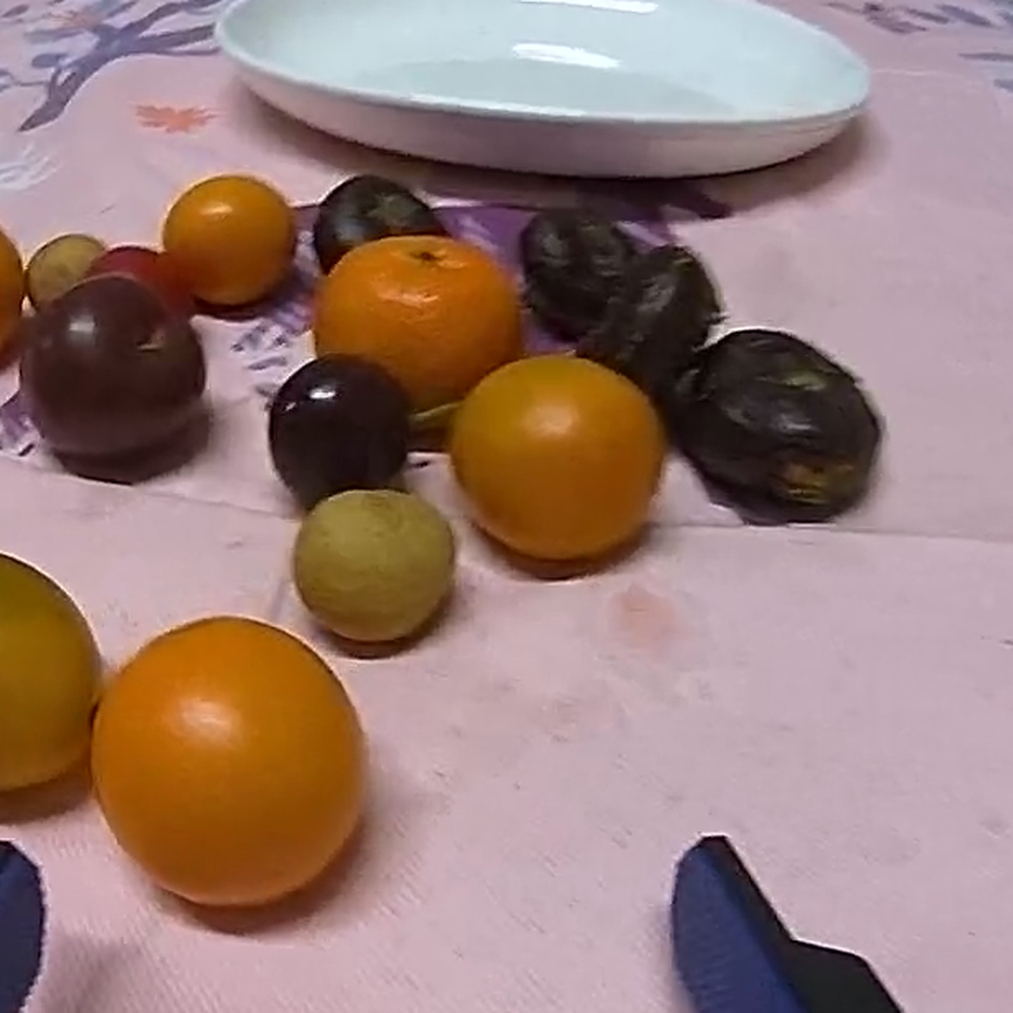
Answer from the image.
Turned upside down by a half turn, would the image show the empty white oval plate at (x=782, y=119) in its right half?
no

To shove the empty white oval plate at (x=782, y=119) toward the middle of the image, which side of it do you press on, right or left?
right

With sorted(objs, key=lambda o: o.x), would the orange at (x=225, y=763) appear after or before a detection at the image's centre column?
before

